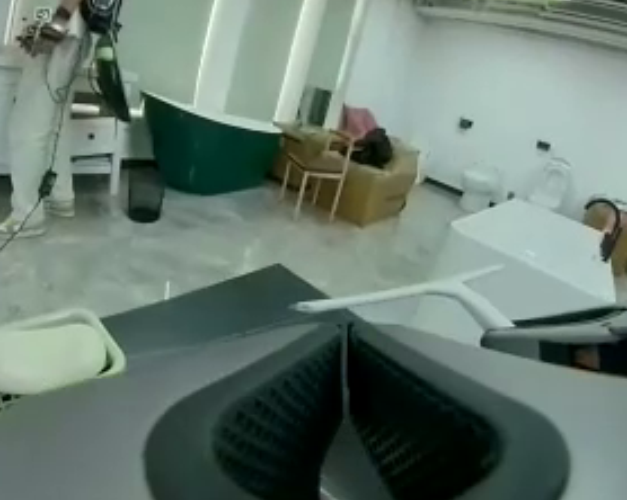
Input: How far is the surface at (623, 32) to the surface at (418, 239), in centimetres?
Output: 363.1
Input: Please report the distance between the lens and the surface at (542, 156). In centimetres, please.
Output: 396.3
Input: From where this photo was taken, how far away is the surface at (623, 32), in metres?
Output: 2.568
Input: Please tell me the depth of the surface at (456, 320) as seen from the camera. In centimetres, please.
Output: 164.2
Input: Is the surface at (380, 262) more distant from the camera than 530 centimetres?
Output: No
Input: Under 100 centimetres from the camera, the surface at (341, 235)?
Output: No
